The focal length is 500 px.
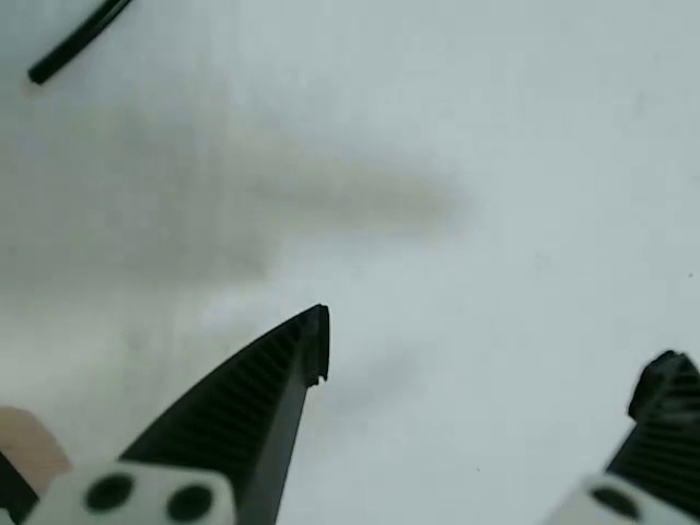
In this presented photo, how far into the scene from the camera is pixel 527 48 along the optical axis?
0.476 feet

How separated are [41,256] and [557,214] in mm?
153

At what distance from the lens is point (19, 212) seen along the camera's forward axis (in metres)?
0.118

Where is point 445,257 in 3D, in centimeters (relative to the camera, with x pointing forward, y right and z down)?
(15.8, 3.3, 0.1)

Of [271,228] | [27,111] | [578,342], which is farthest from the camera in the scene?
[578,342]

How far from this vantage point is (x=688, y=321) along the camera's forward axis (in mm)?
203

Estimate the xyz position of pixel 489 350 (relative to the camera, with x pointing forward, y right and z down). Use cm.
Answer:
(17.6, 5.1, 3.4)

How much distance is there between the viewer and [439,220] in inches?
6.04

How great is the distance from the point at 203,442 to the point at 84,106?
3.23 inches

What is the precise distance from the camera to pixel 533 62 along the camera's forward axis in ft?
0.482

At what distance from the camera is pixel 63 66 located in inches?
4.42

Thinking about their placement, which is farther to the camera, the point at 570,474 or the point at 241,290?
the point at 570,474

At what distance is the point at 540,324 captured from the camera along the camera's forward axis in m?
0.179

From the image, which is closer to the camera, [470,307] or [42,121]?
[42,121]

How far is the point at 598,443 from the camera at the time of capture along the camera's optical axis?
209mm

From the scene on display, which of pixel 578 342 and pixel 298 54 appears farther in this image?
pixel 578 342

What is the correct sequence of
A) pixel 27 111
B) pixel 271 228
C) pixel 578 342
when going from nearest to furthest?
1. pixel 27 111
2. pixel 271 228
3. pixel 578 342

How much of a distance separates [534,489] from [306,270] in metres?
0.142

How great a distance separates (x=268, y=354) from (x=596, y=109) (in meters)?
0.128

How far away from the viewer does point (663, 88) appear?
0.537ft

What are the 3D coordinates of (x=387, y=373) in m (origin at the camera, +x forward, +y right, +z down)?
(0.166, 0.015, 0.039)

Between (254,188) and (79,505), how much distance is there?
0.278 feet

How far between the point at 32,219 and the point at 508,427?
0.171m
